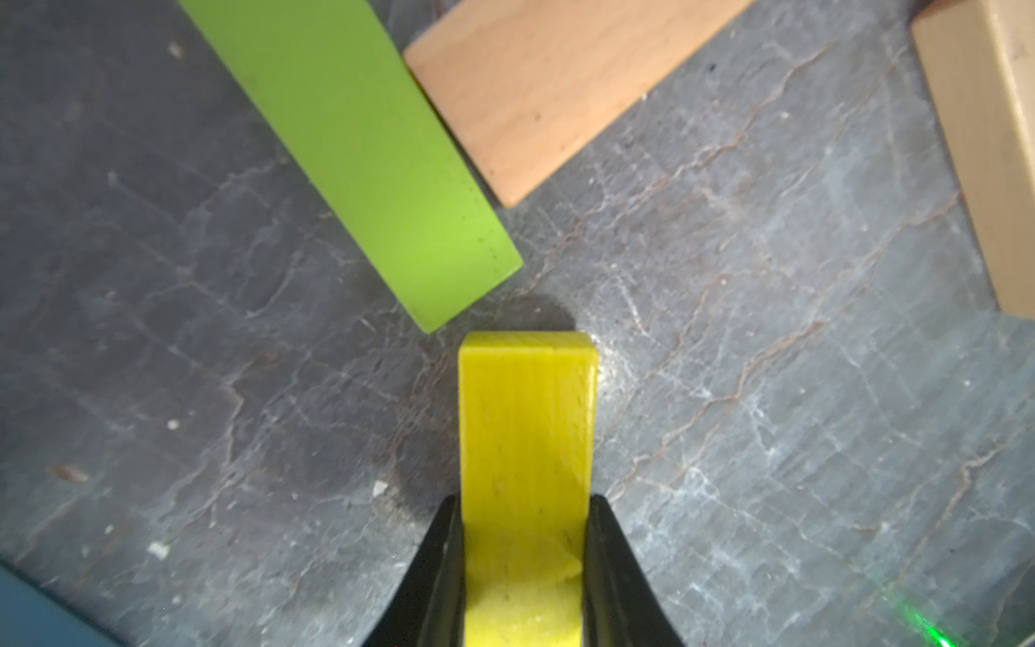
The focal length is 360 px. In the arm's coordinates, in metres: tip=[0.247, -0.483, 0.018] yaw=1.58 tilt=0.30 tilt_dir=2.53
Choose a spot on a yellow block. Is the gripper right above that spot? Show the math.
Yellow block: at (526, 425)
Going straight down, the gripper lands at: (522, 518)
Error right in the image ≈ -0.001 m
Error up in the image ≈ 0.032 m
Image right, in the arm's axes = (cos(yaw), sin(yaw)) = (cos(1.58), sin(1.58)) = (-0.009, 1.000)
Image up, in the arm's axes = (-sin(yaw), cos(yaw)) = (-1.000, -0.009)
Move = error right × image right + error up × image up = -0.001 × (-0.009, 1.000) + 0.032 × (-1.000, -0.009) = (-0.032, -0.001) m
Target = tip + move = (0.247, -0.483) + (-0.032, -0.001) = (0.215, -0.484) m
Distance to move = √((-0.032)² + (-0.001)²) = 0.032 m
Lined up (within 0.02 m)? 0.032 ≥ 0.02, so no
